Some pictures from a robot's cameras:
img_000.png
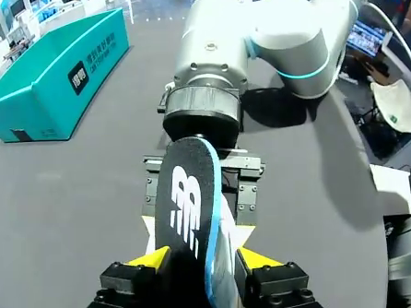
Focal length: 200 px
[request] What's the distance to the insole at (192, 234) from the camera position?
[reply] ~10.1 cm
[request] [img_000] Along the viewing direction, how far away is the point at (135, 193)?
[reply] ~26.2 cm
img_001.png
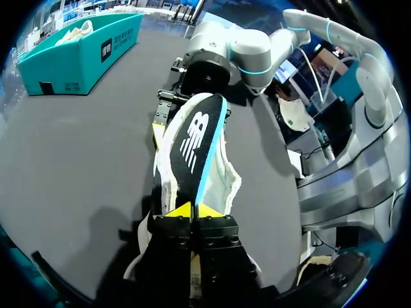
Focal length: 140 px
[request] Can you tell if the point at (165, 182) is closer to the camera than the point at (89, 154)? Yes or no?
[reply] yes
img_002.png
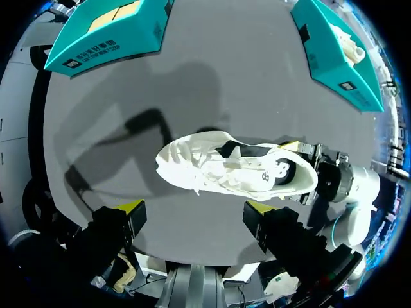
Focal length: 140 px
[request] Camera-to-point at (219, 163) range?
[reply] ~19.7 cm
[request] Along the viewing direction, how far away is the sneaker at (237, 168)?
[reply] ~19.1 cm
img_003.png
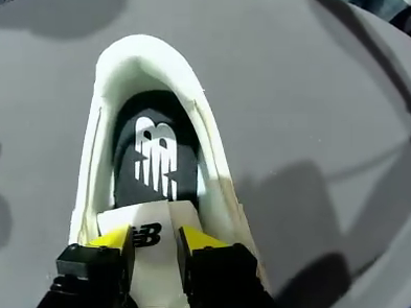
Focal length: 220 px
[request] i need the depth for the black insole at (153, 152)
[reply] ~15.3 cm
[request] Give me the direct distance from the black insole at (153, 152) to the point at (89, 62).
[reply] ~14.3 cm
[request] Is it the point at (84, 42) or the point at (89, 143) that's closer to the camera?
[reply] the point at (89, 143)
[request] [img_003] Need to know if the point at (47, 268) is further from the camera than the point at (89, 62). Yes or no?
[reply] no
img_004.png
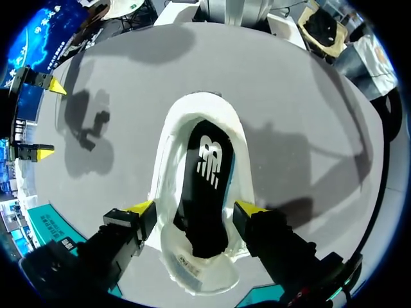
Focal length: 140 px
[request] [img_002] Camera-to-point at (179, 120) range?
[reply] ~27.0 cm
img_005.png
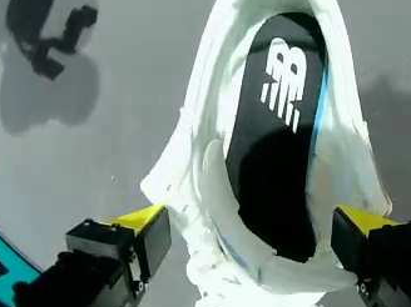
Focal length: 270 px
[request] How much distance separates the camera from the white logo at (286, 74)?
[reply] ~15.7 cm
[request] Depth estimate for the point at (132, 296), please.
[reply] ~7.8 cm
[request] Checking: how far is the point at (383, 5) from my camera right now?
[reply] ~16.6 cm
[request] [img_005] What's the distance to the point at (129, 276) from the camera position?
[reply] ~7.6 cm
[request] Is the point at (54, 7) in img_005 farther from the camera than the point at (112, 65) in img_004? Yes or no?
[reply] yes
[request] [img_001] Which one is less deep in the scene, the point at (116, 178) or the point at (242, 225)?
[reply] the point at (116, 178)
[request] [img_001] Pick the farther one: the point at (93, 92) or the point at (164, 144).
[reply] the point at (93, 92)
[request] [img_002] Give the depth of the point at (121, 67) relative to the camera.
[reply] ~25.0 cm
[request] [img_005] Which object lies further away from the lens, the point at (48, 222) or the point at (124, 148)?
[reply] the point at (48, 222)
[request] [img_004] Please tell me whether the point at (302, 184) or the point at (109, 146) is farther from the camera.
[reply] the point at (109, 146)
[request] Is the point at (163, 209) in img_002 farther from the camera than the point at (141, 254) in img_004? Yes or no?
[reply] yes
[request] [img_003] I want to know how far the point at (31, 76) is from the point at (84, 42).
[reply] ~8.0 cm
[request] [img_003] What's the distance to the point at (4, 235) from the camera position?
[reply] ~15.3 cm
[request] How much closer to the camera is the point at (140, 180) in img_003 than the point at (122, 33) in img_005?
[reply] 8.7 cm
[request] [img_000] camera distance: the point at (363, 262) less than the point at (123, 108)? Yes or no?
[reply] yes
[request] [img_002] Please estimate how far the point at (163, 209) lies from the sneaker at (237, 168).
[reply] ~21.9 cm
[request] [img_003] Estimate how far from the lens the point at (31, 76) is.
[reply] ~19.0 cm
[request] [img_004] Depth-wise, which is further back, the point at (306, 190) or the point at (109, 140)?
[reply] the point at (109, 140)
